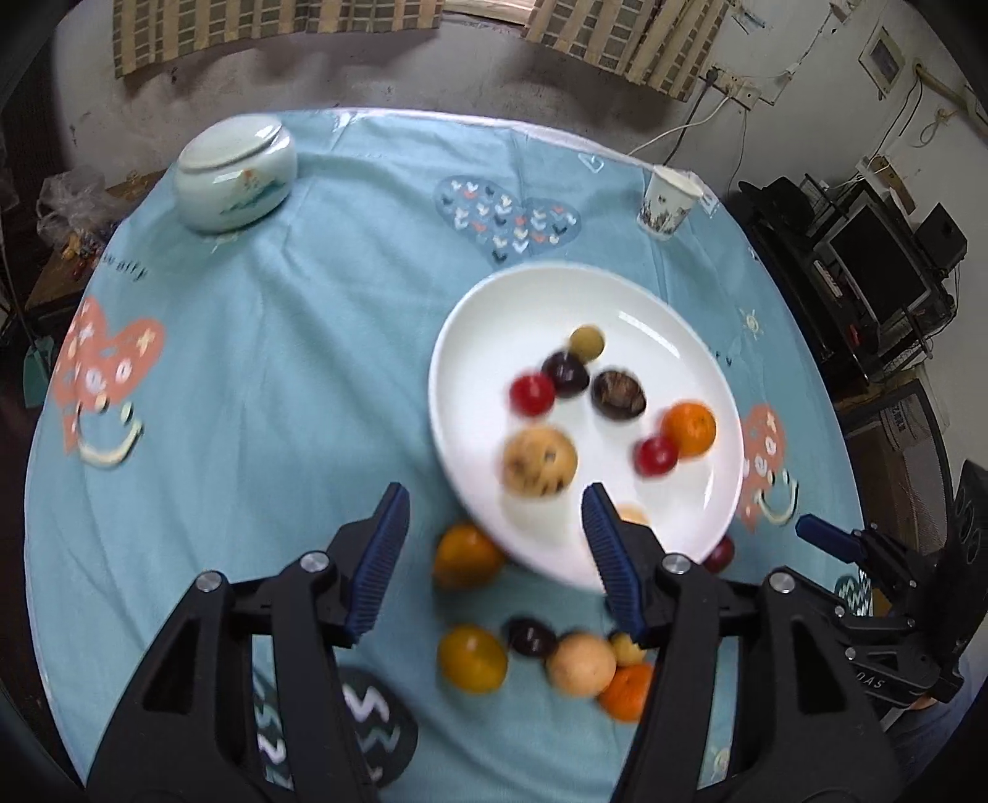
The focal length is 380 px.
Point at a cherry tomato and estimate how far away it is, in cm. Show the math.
Location: (533, 394)
Edge pixels: (511, 400), (554, 389)
Size in pixels = sqrt((554 - 511)**2 + (400 - 389)**2) = 44 px
Real size ~ 3.0 cm
Distance from the camera = focal length * real size / size in pixels = 380 * 3.0 / 44 = 25.9 cm
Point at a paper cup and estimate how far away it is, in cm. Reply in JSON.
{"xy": [670, 196], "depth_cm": 37.6}
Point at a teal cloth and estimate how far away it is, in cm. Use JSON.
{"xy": [279, 405], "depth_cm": 22.2}
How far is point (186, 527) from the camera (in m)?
0.17
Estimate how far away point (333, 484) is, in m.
0.21
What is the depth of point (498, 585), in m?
0.21
